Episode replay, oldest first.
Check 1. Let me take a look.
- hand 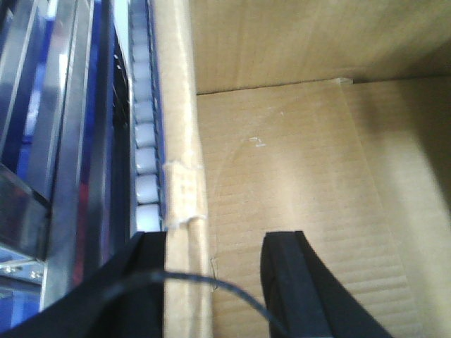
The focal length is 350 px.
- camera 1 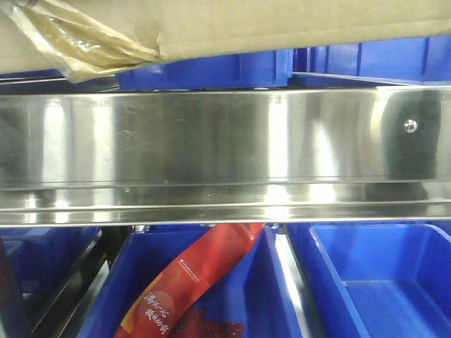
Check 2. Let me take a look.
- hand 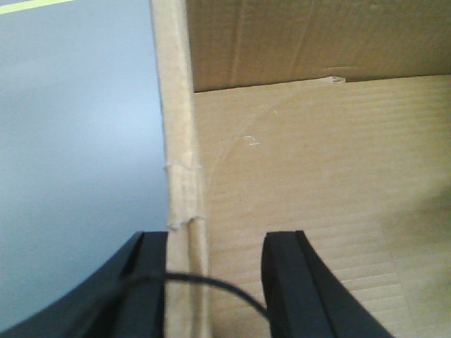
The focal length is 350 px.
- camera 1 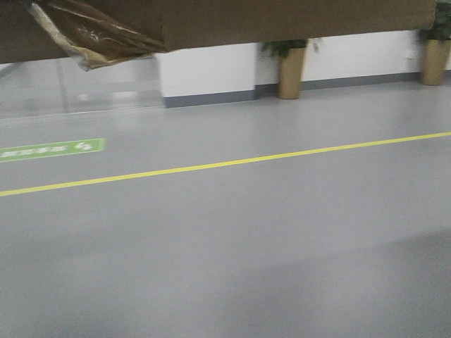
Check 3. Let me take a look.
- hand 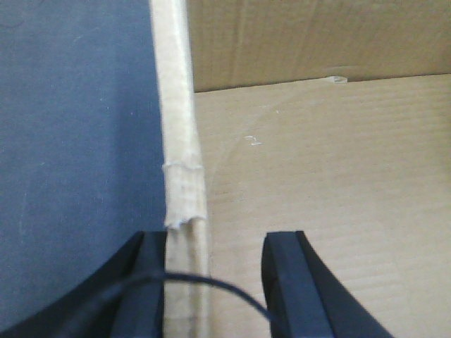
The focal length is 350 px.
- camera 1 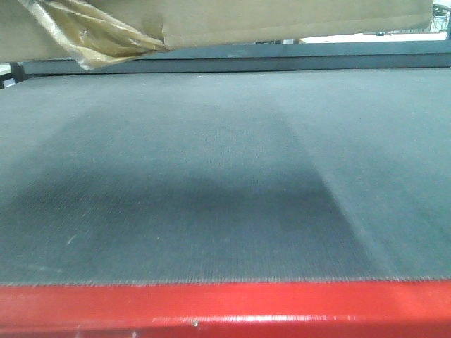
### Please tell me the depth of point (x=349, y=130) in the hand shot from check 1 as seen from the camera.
12.9 in

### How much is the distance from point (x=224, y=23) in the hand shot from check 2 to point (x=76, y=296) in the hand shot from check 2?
8.4 in

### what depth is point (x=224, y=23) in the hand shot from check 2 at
9.7 in

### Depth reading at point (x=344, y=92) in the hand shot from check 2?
13.2 in

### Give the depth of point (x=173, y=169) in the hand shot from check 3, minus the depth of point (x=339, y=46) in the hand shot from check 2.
-8.0 in

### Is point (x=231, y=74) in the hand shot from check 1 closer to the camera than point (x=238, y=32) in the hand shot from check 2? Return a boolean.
false

